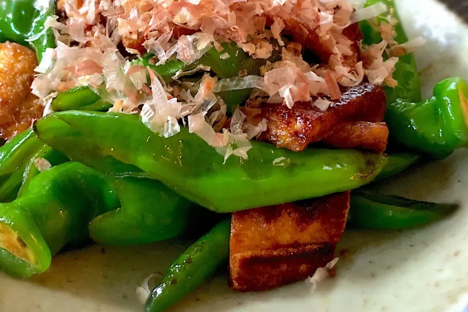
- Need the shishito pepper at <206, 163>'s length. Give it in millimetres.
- around 81 millimetres
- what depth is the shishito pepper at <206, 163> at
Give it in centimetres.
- around 19.7 centimetres
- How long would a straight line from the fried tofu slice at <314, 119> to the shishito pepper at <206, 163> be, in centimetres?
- around 2.9 centimetres
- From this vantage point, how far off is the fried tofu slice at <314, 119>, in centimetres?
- around 19.9 centimetres
